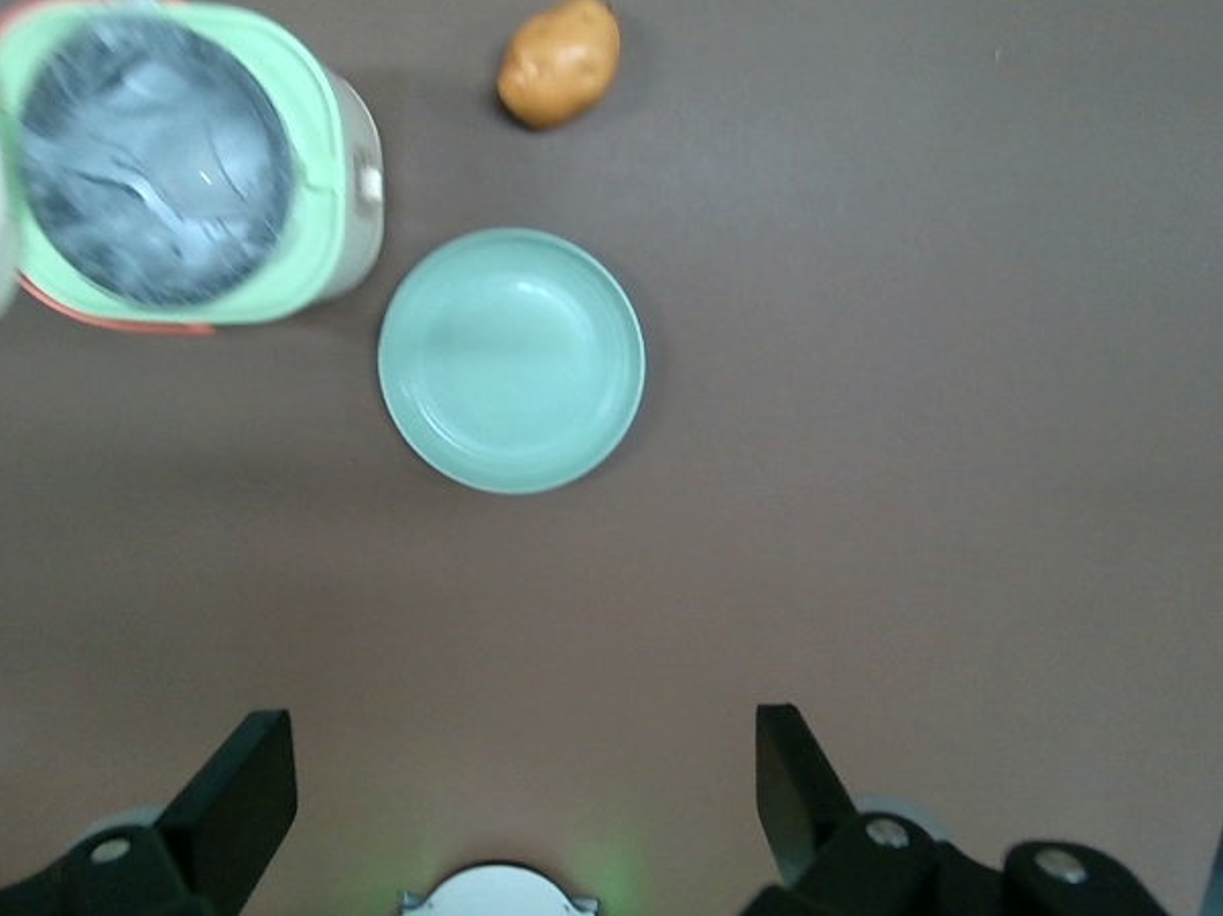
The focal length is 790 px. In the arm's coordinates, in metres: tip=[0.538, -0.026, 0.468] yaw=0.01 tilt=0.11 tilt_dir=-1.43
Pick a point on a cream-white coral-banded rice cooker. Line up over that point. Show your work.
Cream-white coral-banded rice cooker: at (167, 167)
Going straight down, the gripper lands at: (562, 361)
Error right in the image ≈ -0.193 m
Error up in the image ≈ 0.130 m
Image right, in the arm's axes = (cos(yaw), sin(yaw)) = (cos(0.01), sin(0.01)) = (1.000, 0.010)
Image up, in the arm's axes = (-sin(yaw), cos(yaw)) = (-0.010, 1.000)
Move = error right · image right + error up · image up = -0.193 · (1.000, 0.010) + 0.130 · (-0.010, 1.000) = (-0.194, 0.128) m
New position = tip + move = (0.538, -0.026) + (-0.194, 0.128) = (0.344, 0.102) m
Length of the move = √((-0.194)² + 0.128²) = 0.232 m
Lined up before moving (within 0.02 m)? 0.232 ≥ 0.02, so no
